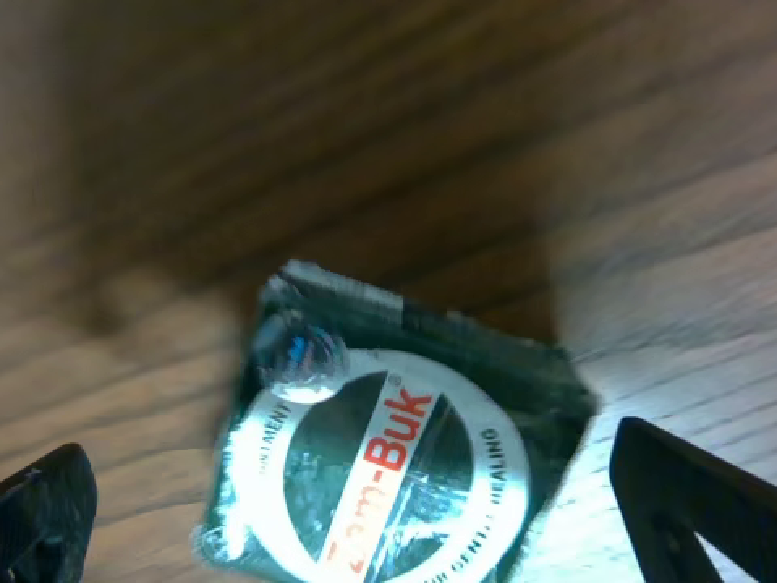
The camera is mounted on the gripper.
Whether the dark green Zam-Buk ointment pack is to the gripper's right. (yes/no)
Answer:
yes
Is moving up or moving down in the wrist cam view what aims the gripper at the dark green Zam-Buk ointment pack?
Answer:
up
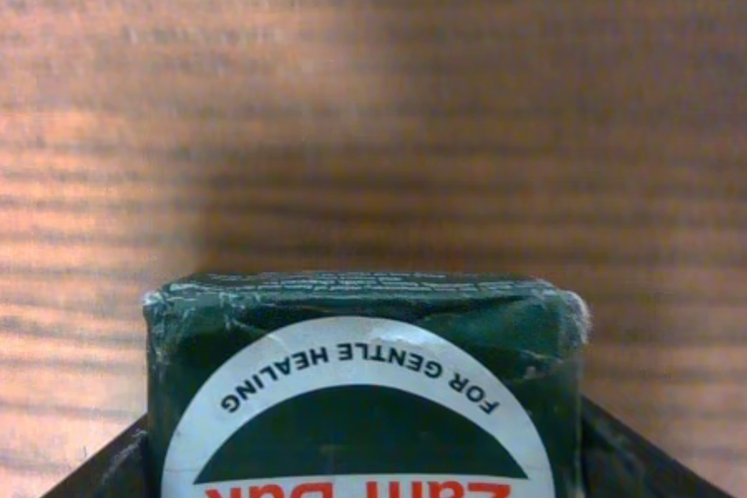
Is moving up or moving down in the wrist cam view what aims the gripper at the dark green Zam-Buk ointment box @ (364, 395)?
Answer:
up
